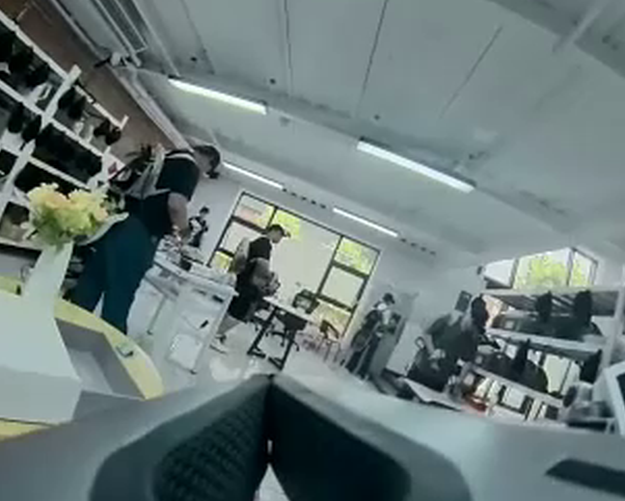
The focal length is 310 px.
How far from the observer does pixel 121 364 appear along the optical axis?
498 millimetres

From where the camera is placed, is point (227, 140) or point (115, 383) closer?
point (115, 383)

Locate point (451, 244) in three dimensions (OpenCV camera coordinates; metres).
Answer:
(2.166, -0.076, 4.794)

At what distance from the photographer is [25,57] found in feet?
5.15

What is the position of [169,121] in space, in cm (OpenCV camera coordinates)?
(-219.4, -200.4, 427.5)

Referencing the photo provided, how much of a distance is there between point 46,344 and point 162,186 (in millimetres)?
1634

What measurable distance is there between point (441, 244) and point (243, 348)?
3361 millimetres

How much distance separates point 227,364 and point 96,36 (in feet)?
12.80

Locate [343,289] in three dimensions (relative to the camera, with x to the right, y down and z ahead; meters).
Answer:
(0.501, 0.632, 5.050)

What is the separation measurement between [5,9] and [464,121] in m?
3.96

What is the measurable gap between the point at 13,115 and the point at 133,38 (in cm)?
152.2

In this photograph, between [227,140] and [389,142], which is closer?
[389,142]

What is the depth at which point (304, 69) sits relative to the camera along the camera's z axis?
2.65 meters

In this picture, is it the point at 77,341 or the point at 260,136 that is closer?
the point at 77,341

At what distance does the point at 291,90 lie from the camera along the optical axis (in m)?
3.06

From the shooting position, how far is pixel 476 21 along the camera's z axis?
5.085 feet

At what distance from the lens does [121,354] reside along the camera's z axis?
638 millimetres

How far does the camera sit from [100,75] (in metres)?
2.93

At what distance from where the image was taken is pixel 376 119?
118.56 inches

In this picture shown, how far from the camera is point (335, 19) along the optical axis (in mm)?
1950

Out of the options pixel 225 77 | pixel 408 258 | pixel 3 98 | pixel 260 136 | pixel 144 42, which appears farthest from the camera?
pixel 408 258

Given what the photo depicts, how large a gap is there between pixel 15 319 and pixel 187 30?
10.668 feet

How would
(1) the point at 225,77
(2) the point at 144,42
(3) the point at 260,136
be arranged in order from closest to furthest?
(2) the point at 144,42, (1) the point at 225,77, (3) the point at 260,136
